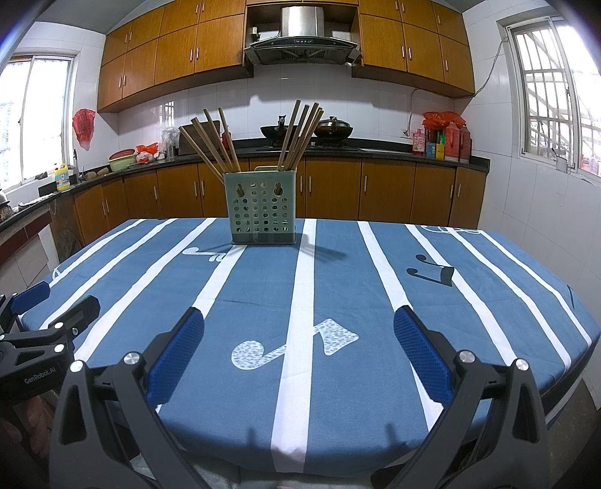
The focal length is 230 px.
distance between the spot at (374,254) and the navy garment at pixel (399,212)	not in this picture
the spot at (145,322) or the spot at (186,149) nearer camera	the spot at (145,322)
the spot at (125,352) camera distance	18.8 cm
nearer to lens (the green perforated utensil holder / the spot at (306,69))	the green perforated utensil holder
